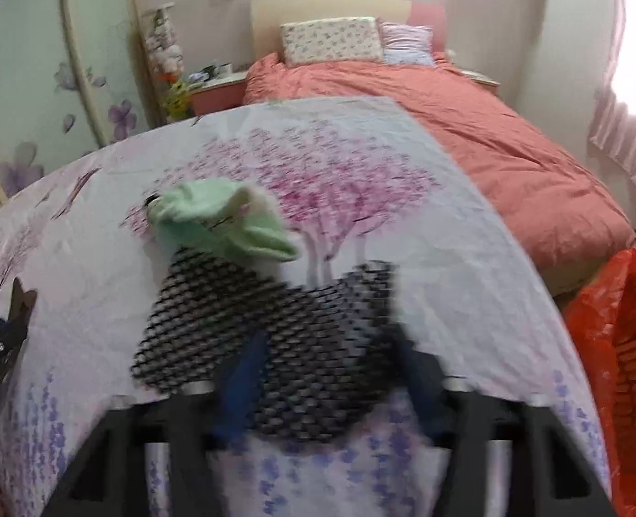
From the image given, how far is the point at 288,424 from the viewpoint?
9.8 cm

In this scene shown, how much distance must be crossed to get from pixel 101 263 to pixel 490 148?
1.03 m

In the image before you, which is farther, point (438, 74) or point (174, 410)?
point (438, 74)

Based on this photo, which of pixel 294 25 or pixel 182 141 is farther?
pixel 294 25

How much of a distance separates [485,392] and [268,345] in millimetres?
100

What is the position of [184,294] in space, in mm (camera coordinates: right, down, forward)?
(-71, 19, 136)

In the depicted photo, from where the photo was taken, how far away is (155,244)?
6.72 inches

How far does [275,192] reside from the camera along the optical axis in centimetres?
19.8

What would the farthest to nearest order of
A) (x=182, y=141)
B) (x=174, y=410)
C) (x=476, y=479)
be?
(x=182, y=141)
(x=174, y=410)
(x=476, y=479)

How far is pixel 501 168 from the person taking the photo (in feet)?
2.22

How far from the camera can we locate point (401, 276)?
5.71 inches

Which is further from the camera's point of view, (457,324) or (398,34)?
(398,34)

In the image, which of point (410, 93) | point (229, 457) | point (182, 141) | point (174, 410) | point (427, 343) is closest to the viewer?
point (174, 410)

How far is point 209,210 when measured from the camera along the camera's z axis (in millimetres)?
137

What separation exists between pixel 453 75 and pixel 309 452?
2.06 metres

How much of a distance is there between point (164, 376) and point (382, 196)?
0.17 m

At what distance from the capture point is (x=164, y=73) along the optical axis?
1458 mm

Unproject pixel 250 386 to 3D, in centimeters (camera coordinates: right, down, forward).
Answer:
(-2.4, 4.4, 8.8)

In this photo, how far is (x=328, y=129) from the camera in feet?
0.87

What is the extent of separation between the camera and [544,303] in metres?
0.12

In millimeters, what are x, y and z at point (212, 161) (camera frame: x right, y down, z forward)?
(-98, -89, 237)

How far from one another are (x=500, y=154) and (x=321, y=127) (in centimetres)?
78.9

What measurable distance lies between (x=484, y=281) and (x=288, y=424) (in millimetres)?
124
